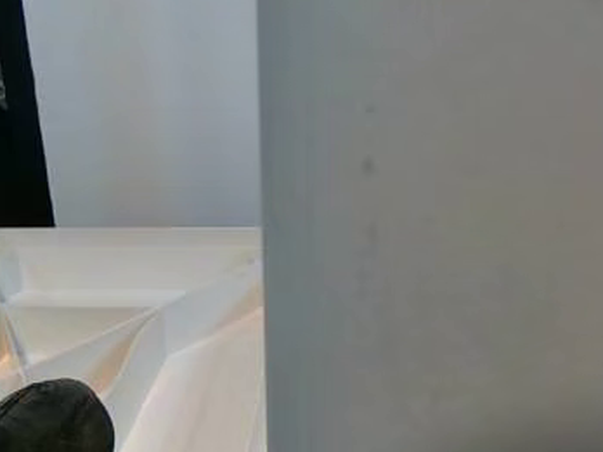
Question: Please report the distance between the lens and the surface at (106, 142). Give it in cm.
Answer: Maybe 61.3 cm.

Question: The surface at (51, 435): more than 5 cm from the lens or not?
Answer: yes

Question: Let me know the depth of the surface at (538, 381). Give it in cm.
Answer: Looks like 5.7 cm.

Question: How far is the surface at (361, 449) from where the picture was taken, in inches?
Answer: The depth is 2.4 in.

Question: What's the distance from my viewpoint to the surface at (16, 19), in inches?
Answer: 24.1 in or so.

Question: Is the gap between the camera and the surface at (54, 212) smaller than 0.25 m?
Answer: no

